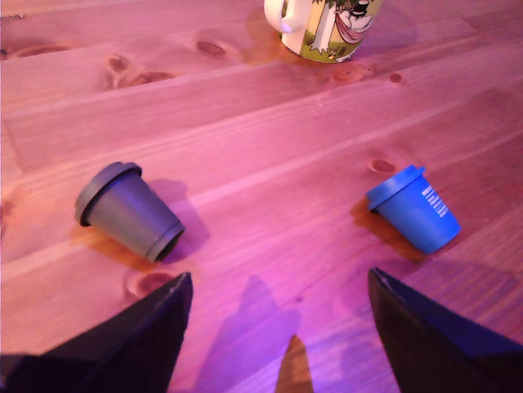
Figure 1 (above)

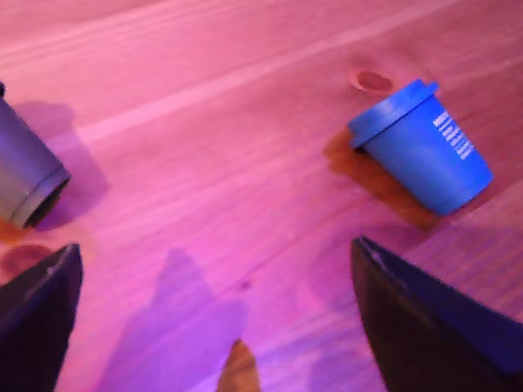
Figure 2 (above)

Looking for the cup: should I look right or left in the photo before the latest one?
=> right
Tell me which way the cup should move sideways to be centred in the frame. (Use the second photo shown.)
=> left
